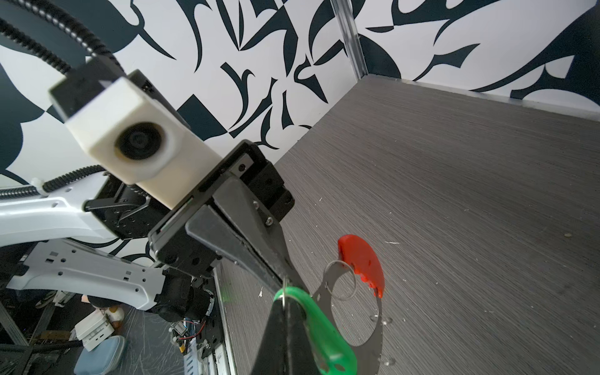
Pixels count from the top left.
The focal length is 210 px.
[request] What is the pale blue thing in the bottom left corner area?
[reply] A plastic container or lid, by the look of it
[request] Guess how far point 143,159 is from the lens.
[reply] Maybe 100 millimeters.
[request] What distance separates point 400,345 from the camera?
[reply] I'd say 298 millimeters.
[request] the depth at point 96,123?
[reply] 83 millimeters.
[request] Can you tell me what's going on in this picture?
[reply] A robot arm with a camera mounted on it reaches over a grey wood-grain table, its gripper at a green-and-clear item with a red part, with black-and-white patterned walls behind.
[request] Depth reading at the table at pixel 455,194?
[reply] Looks like 363 millimeters.
